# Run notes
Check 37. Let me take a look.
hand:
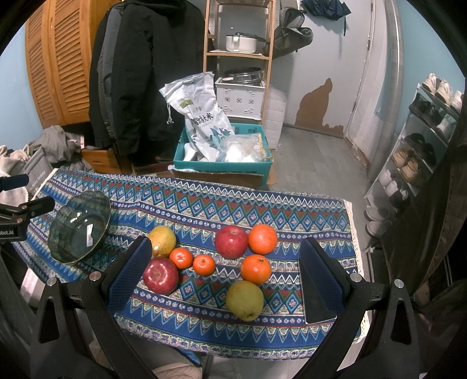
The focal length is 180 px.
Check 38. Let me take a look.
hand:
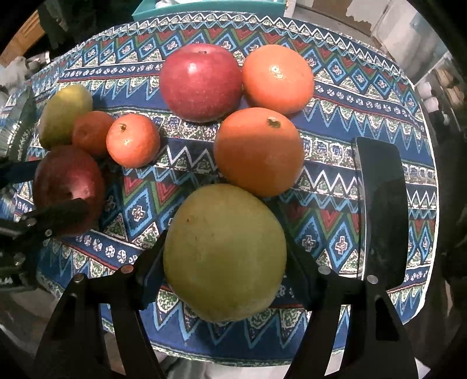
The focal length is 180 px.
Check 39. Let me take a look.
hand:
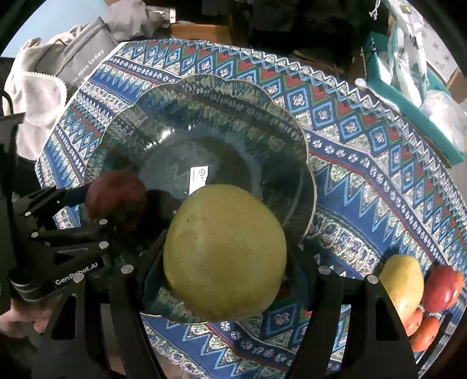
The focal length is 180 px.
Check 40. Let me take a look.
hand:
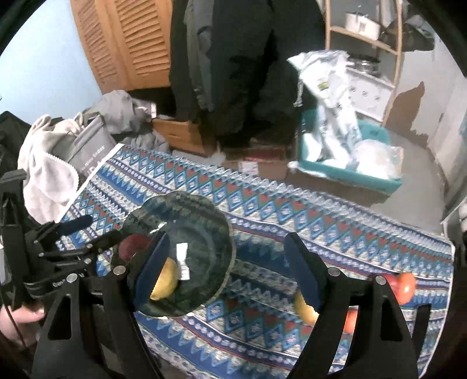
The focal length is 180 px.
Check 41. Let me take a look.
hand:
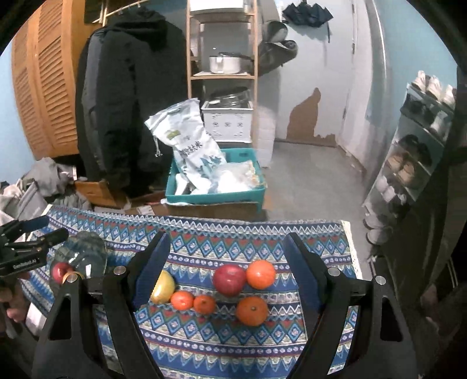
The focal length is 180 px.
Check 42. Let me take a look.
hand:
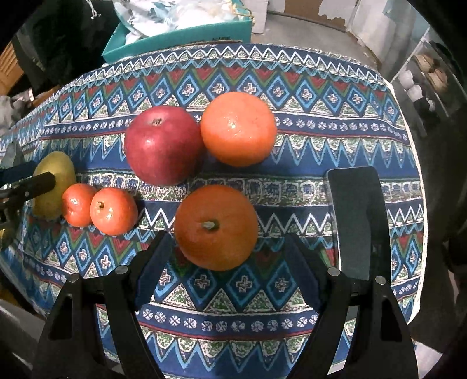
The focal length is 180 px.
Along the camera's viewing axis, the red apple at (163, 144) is 12 cm out.
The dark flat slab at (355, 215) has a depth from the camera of 14 cm.
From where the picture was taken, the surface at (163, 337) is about 12 cm away.
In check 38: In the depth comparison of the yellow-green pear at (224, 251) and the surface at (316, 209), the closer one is the yellow-green pear at (224, 251).
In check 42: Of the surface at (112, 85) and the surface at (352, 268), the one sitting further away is the surface at (112, 85).
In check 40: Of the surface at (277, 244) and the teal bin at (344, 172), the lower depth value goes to the surface at (277, 244).
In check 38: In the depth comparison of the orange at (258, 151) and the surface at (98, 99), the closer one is the orange at (258, 151).
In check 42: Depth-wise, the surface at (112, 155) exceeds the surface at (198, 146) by 4 cm.
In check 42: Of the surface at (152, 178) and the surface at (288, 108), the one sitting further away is the surface at (288, 108).
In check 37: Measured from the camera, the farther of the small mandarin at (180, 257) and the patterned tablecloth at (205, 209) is the patterned tablecloth.
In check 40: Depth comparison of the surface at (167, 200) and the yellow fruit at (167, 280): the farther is the surface at (167, 200).
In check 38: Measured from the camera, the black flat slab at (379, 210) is 12 cm away.
